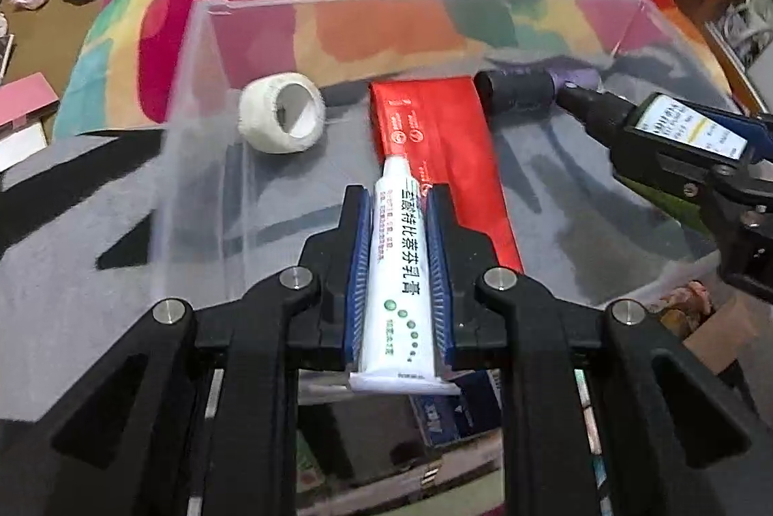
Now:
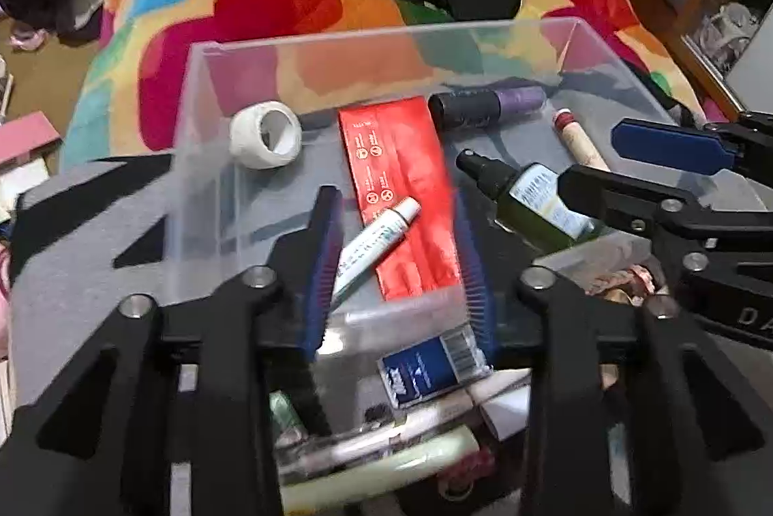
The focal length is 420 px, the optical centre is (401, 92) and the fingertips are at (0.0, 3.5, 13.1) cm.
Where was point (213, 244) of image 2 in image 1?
[213, 241]
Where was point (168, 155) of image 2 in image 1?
[161, 131]
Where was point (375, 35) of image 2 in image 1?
out of view
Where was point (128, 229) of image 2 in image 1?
[117, 218]
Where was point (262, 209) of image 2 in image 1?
[274, 200]
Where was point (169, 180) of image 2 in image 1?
[163, 162]
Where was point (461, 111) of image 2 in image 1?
[512, 93]
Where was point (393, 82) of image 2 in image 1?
[423, 53]
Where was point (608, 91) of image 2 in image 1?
[664, 79]
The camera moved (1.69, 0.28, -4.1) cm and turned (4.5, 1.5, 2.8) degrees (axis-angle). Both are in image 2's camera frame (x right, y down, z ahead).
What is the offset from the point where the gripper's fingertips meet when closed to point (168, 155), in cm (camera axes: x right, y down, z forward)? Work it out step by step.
Match in image 1: (161, 131)
Lens distortion: too large to triangulate
Estimated depth ~ 25.0 cm
Right of the camera ~ -15.7 cm
Down from the camera ~ 4.3 cm
From the fingertips = (right, down, depth) - fingertips = (-15.7, 4.3, 25.0) - (0.0, 3.5, 13.1) = (-15.7, 0.8, 11.9) cm
Would closing now pinch that exact spot? no
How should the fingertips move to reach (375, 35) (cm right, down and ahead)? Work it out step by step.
Match in image 1: out of view, so can't triangulate
Estimated depth ~ 24.0 cm
Right of the camera = (x - centre x) * depth / focal length = (375 - 401) * 24.0 / 420 = -1.5 cm
Down from the camera = (y - centre y) * depth / focal length = (35 - 92) * 24.0 / 420 = -3.3 cm
From the fingertips = (right, down, depth) - fingertips = (-1.5, -3.3, 24.0) - (0.0, 3.5, 13.1) = (-1.5, -6.8, 10.9) cm
Would closing now pinch that exact spot? no
